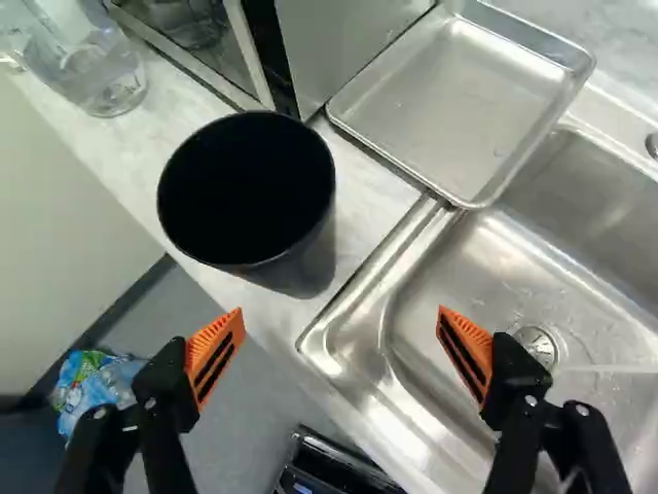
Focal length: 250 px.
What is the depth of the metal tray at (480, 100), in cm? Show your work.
Physical size ≈ 23.6 cm
Edges: (395, 43), (540, 141)
Size in pixels = √((540 - 395)² + (141 - 43)²) = 175 px
Distance from the camera = focal length × physical size / size in pixels = 250 × 23.6 / 175 = 33.7 cm
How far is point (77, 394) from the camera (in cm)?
90.9
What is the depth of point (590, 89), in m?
0.336
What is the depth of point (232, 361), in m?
1.069
